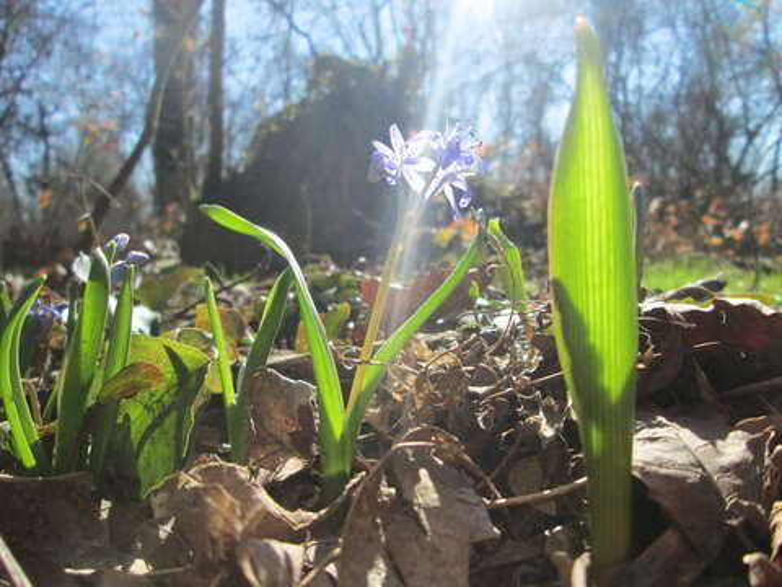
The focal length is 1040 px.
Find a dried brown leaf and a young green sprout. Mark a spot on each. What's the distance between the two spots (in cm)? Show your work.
Dried brown leaf: pixel (701, 475), depth ≈ 26.7 cm
Young green sprout: pixel (598, 297), depth ≈ 24.3 cm
Difference in the image plane ≈ 5.5 cm
Depth difference = 26.7 − 24.3 = 2.4 cm
Distance = √(difference in the image plane² + depth difference²) = √(5.5² + 2.4²) = 6.0 cm
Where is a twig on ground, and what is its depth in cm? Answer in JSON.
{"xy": [536, 496], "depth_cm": 27.7}
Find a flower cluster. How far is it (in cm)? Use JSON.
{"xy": [429, 163], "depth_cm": 29.4}
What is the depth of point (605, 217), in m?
0.238
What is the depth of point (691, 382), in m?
0.320
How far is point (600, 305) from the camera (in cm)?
24.3
